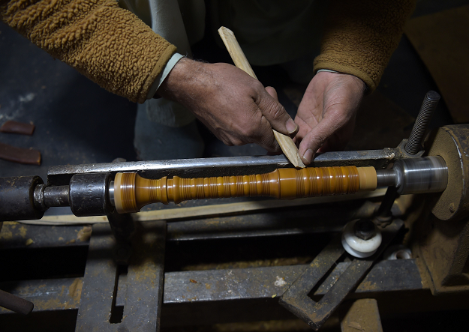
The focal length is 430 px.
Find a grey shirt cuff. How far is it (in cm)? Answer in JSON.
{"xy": [163, 74], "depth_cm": 46.6}
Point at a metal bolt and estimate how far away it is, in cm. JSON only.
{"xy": [422, 122], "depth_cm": 42.0}
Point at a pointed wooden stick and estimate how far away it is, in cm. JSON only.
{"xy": [247, 68], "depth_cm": 48.5}
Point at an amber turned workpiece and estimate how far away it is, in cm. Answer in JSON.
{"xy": [240, 186], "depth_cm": 40.4}
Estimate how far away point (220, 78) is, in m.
0.46
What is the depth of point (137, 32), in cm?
45.2
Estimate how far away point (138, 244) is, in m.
0.49
